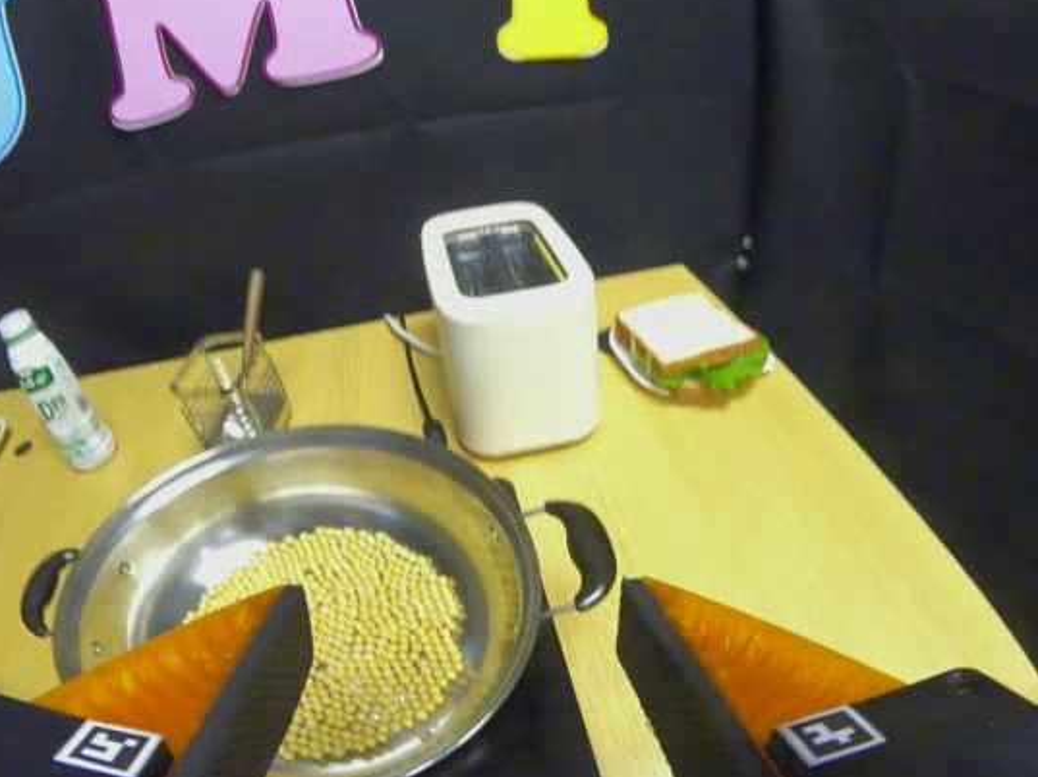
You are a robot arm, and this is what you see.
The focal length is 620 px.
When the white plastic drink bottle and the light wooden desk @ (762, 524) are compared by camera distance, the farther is the white plastic drink bottle.
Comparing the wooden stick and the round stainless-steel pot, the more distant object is the wooden stick.
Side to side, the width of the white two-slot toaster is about 120mm.
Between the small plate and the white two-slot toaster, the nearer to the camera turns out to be the white two-slot toaster.
